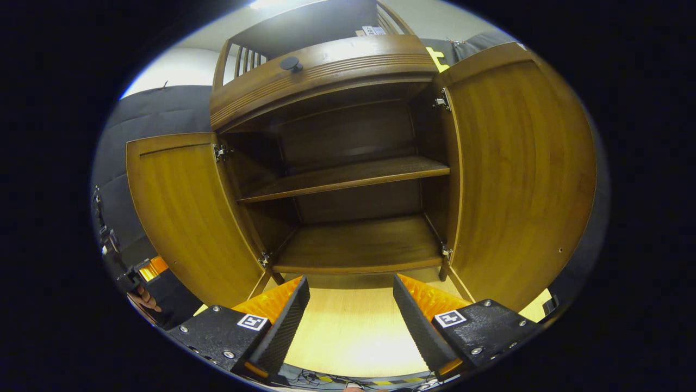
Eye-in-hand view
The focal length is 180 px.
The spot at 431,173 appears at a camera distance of 0.320 meters.
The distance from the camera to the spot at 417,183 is 0.639 meters.
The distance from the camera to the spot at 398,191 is 0.661 meters.
